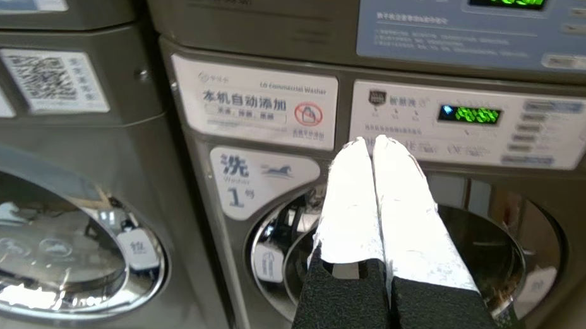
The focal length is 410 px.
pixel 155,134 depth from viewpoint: 61.2 centimeters
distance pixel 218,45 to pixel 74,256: 59.4 centimeters
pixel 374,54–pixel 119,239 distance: 58.4 centimeters
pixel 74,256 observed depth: 83.1 centimeters
